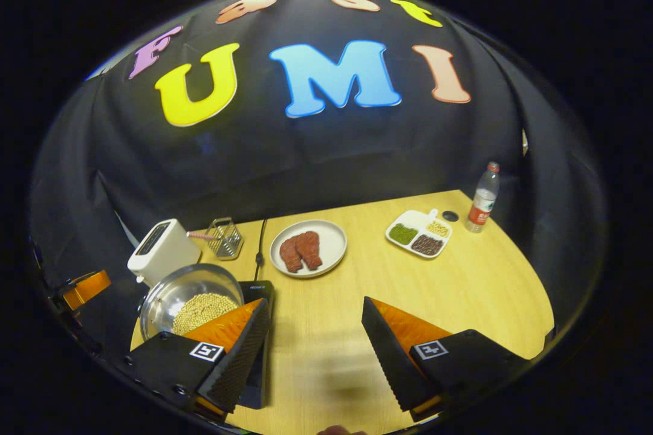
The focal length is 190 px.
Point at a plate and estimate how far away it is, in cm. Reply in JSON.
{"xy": [333, 232], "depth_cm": 54.9}
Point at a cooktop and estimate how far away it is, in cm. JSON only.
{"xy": [258, 288], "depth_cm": 37.4}
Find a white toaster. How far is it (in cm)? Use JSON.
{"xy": [162, 251], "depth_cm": 40.4}
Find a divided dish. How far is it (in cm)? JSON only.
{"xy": [419, 232], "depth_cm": 46.6}
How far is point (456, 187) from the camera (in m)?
0.613
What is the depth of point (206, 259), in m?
0.558
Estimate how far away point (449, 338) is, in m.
0.061
